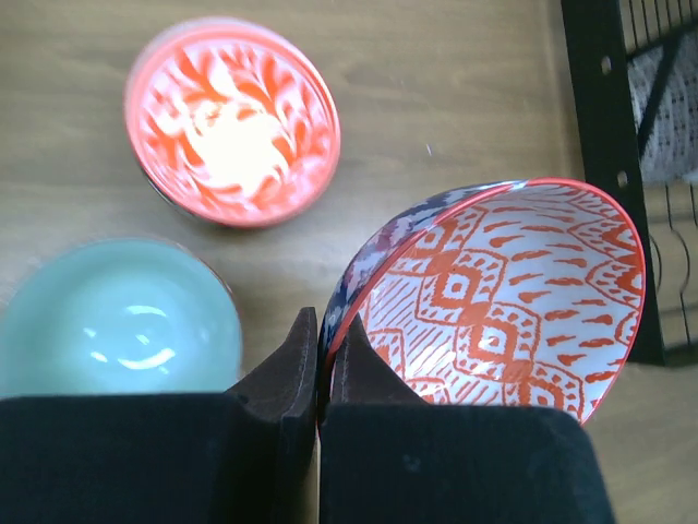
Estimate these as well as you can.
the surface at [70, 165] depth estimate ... 26.5 cm.
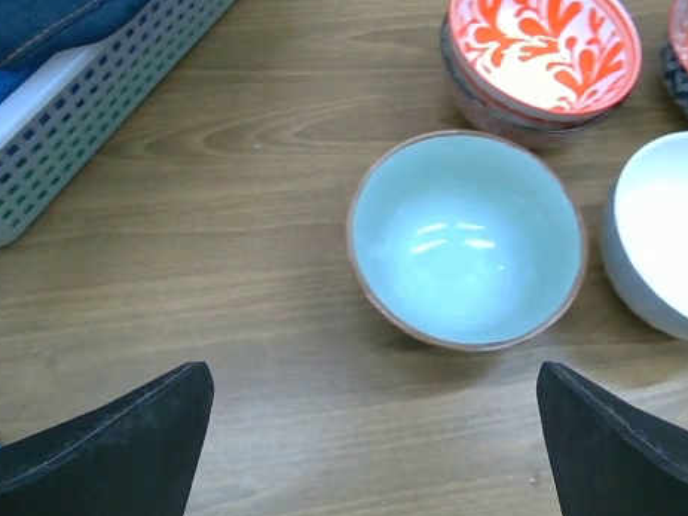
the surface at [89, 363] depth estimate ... 32.0 cm.
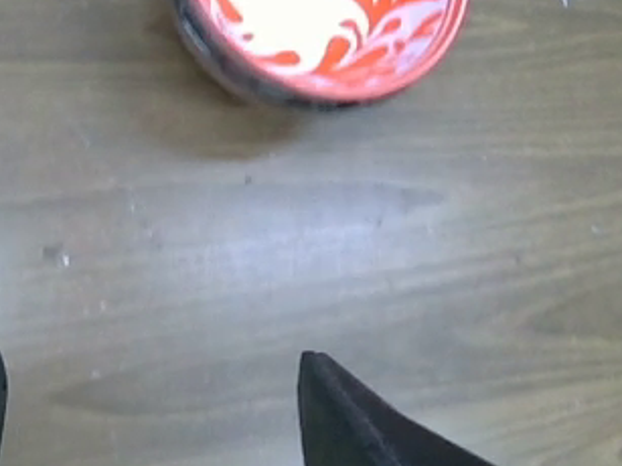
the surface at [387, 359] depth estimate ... 35.4 cm.
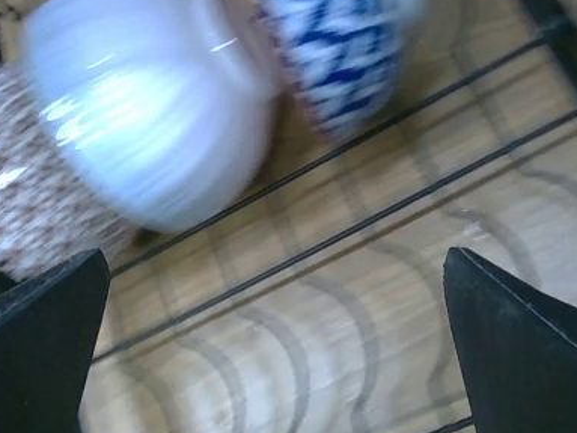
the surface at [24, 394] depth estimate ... 10.7 cm.
